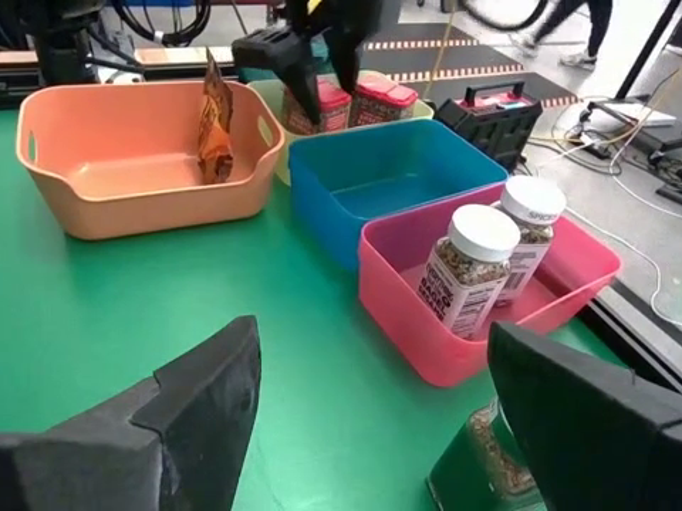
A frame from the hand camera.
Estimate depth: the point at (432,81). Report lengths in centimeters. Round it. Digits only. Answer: 276
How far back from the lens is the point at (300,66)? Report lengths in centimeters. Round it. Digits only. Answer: 40
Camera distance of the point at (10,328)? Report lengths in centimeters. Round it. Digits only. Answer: 32
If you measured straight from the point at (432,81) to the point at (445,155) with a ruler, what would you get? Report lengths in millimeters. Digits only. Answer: 2482
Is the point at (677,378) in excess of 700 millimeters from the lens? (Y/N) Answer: N.
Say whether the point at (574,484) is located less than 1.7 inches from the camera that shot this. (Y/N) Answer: N.
